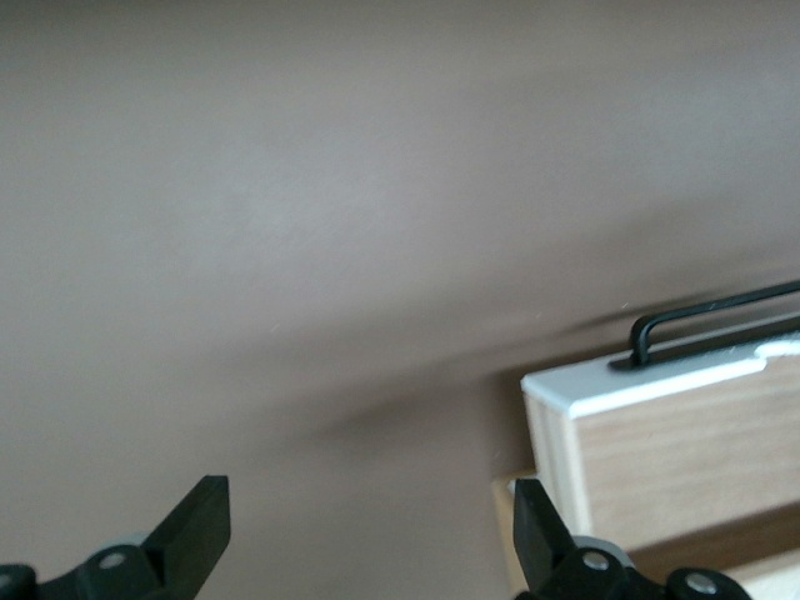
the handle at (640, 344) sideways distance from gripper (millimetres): 183 to the right
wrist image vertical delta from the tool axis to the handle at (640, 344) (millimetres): 17 up
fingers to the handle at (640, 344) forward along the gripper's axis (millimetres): 191
